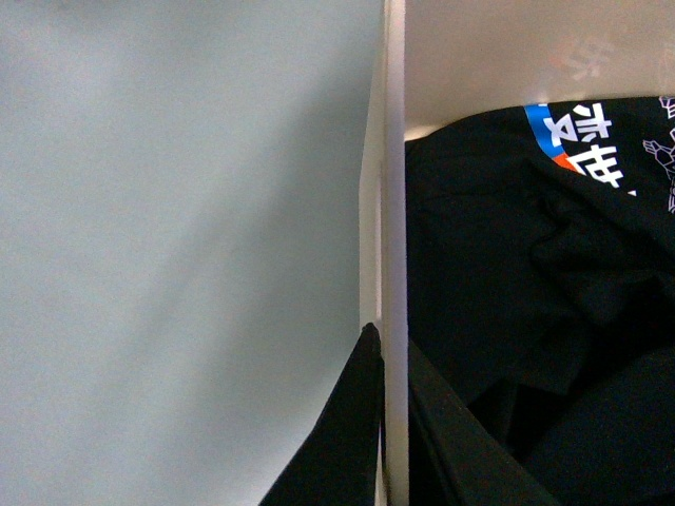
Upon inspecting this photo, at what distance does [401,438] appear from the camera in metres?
0.072

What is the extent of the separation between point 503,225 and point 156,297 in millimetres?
247

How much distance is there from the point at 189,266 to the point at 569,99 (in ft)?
0.896

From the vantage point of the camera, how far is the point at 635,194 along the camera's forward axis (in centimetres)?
23.1

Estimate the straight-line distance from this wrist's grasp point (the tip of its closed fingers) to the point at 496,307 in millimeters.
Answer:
152

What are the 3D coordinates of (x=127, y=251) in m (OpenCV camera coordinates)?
(-0.160, -0.006, 0.319)

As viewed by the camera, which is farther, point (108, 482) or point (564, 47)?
point (108, 482)

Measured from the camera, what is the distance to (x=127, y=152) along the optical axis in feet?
1.075

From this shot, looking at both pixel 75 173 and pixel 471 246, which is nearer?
pixel 471 246

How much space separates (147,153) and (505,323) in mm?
285

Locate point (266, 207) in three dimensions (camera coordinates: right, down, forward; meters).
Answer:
(-0.054, -0.040, 0.322)

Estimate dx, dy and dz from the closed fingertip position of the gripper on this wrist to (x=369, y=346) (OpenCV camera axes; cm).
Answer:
(-0.4, -0.1, -1.5)

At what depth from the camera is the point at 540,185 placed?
240mm

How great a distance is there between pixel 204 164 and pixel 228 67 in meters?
0.082

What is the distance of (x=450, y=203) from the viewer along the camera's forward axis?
0.793ft

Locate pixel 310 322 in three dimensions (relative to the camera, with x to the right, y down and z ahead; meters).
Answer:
(-0.020, 0.047, 0.315)

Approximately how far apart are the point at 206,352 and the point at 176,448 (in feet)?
0.235

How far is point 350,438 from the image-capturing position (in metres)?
0.064

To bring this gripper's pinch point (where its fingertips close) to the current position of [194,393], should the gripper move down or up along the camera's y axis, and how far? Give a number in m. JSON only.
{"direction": "down", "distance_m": 0.080}

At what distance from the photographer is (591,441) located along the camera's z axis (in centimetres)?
21.2

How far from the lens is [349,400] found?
72mm

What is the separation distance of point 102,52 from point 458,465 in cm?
39.7

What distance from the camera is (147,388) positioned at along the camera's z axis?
1.008ft

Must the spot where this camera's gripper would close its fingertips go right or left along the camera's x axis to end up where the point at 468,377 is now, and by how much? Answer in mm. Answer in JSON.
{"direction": "right", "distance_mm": 61}
